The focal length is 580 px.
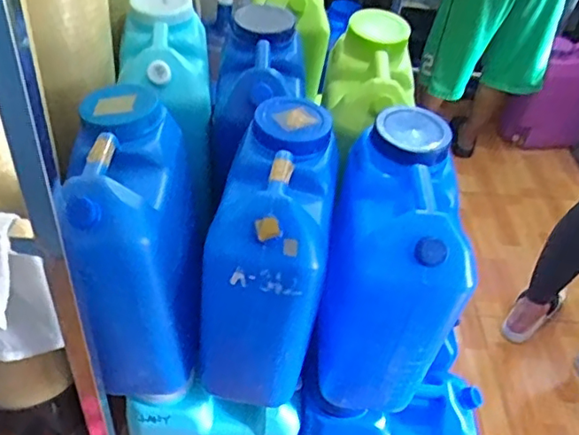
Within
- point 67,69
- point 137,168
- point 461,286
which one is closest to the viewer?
point 461,286

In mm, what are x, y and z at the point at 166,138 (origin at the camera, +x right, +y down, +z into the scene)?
(-196, -125, 930)

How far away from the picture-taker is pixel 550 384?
6.430ft

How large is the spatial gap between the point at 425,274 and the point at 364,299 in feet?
0.338

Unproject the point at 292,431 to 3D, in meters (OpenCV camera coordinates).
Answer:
(0.006, 0.424, 1.124)

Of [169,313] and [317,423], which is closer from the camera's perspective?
[169,313]

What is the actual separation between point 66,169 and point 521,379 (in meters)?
1.575

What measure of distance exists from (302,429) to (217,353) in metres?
0.308

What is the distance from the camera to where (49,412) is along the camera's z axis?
1.179 m

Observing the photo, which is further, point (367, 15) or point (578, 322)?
point (578, 322)

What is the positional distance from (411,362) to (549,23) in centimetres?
223.1

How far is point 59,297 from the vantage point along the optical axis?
707mm

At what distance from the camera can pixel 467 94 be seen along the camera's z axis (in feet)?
9.116

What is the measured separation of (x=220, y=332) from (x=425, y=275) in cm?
33.0

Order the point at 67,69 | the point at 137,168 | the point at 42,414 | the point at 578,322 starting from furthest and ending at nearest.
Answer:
the point at 578,322, the point at 42,414, the point at 67,69, the point at 137,168

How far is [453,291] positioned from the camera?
0.790 m

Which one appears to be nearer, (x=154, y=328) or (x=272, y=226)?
(x=272, y=226)

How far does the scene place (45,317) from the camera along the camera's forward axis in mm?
798

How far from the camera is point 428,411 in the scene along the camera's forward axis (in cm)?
111.4

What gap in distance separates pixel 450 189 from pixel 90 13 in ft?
2.136

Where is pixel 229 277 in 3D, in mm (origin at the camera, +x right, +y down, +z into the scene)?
(-82, 83, 786)

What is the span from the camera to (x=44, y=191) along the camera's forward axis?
1.945ft

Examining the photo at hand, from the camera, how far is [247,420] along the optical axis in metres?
1.068
